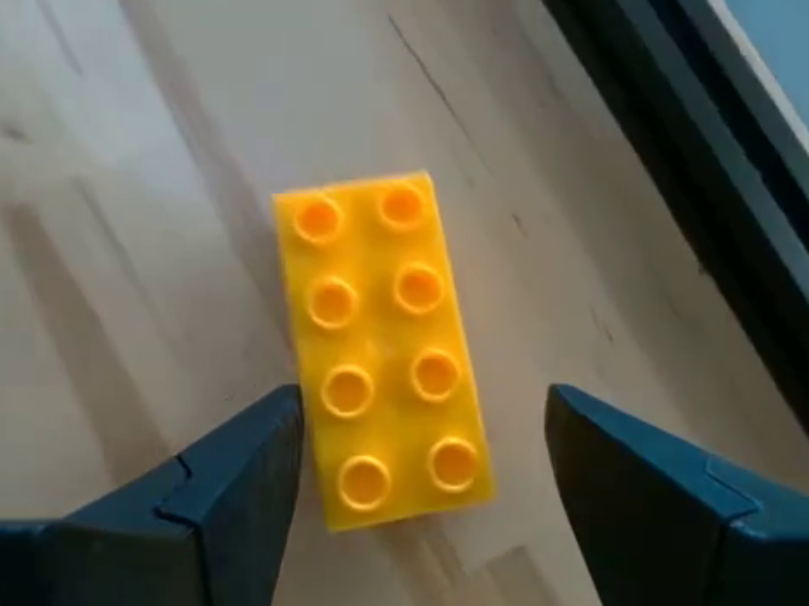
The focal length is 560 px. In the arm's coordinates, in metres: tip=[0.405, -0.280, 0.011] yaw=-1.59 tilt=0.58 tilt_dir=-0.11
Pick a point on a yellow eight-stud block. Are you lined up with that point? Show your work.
Yellow eight-stud block: at (384, 346)
Spot straight below the gripper: (430, 407)
Offset right in the picture ~ -0.010 m
Offset up in the picture ~ 0.011 m
Picture right, in the arm's axes = (cos(yaw), sin(yaw)) = (cos(-1.59), sin(-1.59)) = (-0.019, -1.000)
Picture up, in the arm's axes = (-sin(yaw), cos(yaw)) = (1.000, -0.019)
Move = offset right * picture right + offset up * picture up = -0.010 * (-0.019, -1.000) + 0.011 * (1.000, -0.019) = (0.011, 0.010) m
Target = tip + move = (0.405, -0.280) + (0.011, 0.010) = (0.416, -0.270) m
Length of the move = sqrt(0.011**2 + 0.010**2) = 0.015 m
Lined up (within 0.02 m)? 0.015 < 0.02, so yes
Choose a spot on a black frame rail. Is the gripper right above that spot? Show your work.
Black frame rail: at (728, 156)
Spot straight below the gripper: (430, 407)
Offset right in the picture ~ 0.069 m
Offset up in the picture ~ 0.056 m
Picture right, in the arm's axes = (cos(yaw), sin(yaw)) = (cos(-1.59), sin(-1.59)) = (-0.019, -1.000)
Picture up, in the arm's axes = (-sin(yaw), cos(yaw)) = (1.000, -0.019)
Move = offset right * picture right + offset up * picture up = 0.069 * (-0.019, -1.000) + 0.056 * (1.000, -0.019) = (0.055, -0.070) m
Target = tip + move = (0.405, -0.280) + (0.055, -0.070) = (0.460, -0.350) m
Length of the move = sqrt(0.055**2 + (-0.070)**2) = 0.089 m
Lined up (within 0.02 m)? 0.089 >= 0.02, so no
